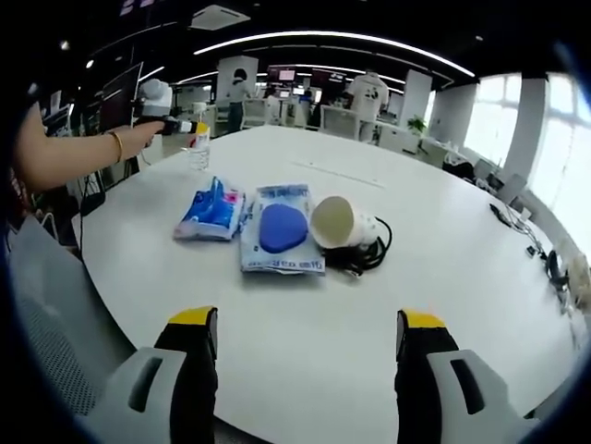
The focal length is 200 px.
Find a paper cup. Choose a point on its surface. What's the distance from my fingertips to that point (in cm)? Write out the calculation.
Where the fingertips would meet: pixel (320, 304), depth: about 12.8 cm
Paper cup: pixel (339, 226), depth: about 23.9 cm
Forward = object depth - fingertip depth = 23.9 - 12.8 = 11.1 cm
Right of the fingertips: about 3.2 cm
Down from the fingertips: about -5.4 cm
Total distance = sqrt(forward^2 + right^2 + down^2) = sqrt(11.1^2 + 3.2^2 + (-5.4)^2) = 12.8 cm
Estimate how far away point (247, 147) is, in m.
0.67
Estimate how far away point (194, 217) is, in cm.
25.1
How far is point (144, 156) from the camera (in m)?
1.38
